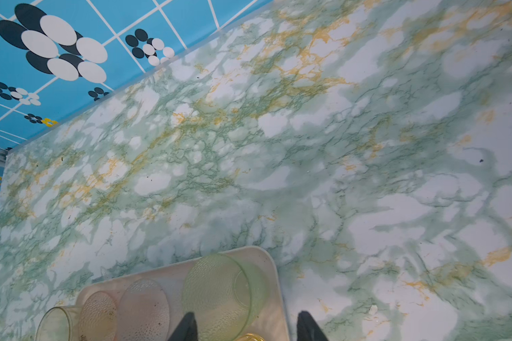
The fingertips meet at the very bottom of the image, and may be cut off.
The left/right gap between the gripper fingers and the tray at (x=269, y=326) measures 3 cm right.
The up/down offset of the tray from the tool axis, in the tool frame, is 18 cm down.
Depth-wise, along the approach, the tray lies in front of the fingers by 12 cm.
